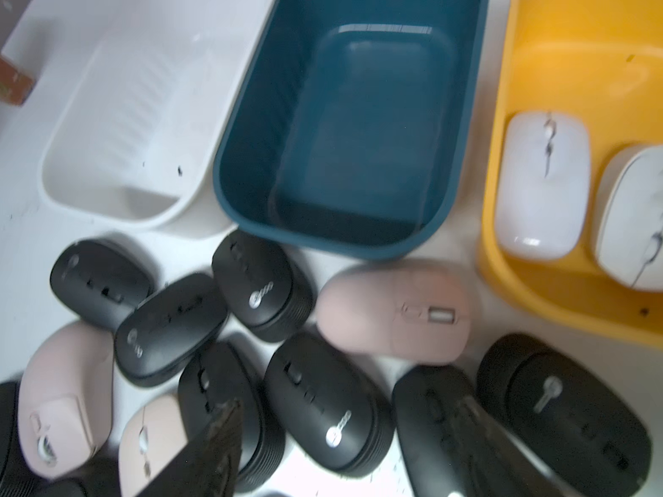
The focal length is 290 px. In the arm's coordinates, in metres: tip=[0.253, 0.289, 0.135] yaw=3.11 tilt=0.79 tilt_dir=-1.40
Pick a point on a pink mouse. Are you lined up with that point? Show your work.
Pink mouse: at (398, 311)
Where the gripper would land if it went straight down: (383, 379)
Offset right in the image ≈ 0.014 m
Offset up in the image ≈ 0.040 m
Image right, in the arm's axes = (cos(yaw), sin(yaw)) = (cos(3.11), sin(3.11)) = (-1.000, 0.032)
Image up, in the arm's axes = (-sin(yaw), cos(yaw)) = (-0.032, -1.000)
Move = offset right × image right + offset up × image up = 0.014 × (-1.000, 0.032) + 0.040 × (-0.032, -1.000) = (-0.015, -0.040) m
Goal = tip + move = (0.253, 0.289) + (-0.015, -0.040) = (0.238, 0.249) m
Distance to move = √((-0.015)² + (-0.040)²) = 0.043 m
Lined up (within 0.02 m)? 0.043 ≥ 0.02, so no
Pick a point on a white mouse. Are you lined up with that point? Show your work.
White mouse: at (542, 195)
Where the gripper would land if it went straight down: (383, 379)
Offset right in the image ≈ 0.113 m
Offset up in the image ≈ 0.115 m
Image right, in the arm's axes = (cos(yaw), sin(yaw)) = (cos(3.11), sin(3.11)) = (-1.000, 0.032)
Image up, in the arm's axes = (-sin(yaw), cos(yaw)) = (-0.032, -1.000)
Move = offset right × image right + offset up × image up = 0.113 × (-1.000, 0.032) + 0.115 × (-0.032, -1.000) = (-0.117, -0.111) m
Goal = tip + move = (0.253, 0.289) + (-0.117, -0.111) = (0.136, 0.178) m
Distance to move = √((-0.117)² + (-0.111)²) = 0.161 m
Lined up (within 0.02 m)? 0.161 ≥ 0.02, so no
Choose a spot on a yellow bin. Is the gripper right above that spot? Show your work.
Yellow bin: at (650, 68)
Where the gripper would land if it went straight down: (383, 379)
Offset right in the image ≈ 0.221 m
Offset up in the image ≈ 0.224 m
Image right, in the arm's axes = (cos(yaw), sin(yaw)) = (cos(3.11), sin(3.11)) = (-1.000, 0.032)
Image up, in the arm's axes = (-sin(yaw), cos(yaw)) = (-0.032, -1.000)
Move = offset right × image right + offset up × image up = 0.221 × (-1.000, 0.032) + 0.224 × (-0.032, -1.000) = (-0.228, -0.217) m
Goal = tip + move = (0.253, 0.289) + (-0.228, -0.217) = (0.025, 0.072) m
Distance to move = √((-0.228)² + (-0.217)²) = 0.315 m
Lined up (within 0.02 m)? 0.315 ≥ 0.02, so no
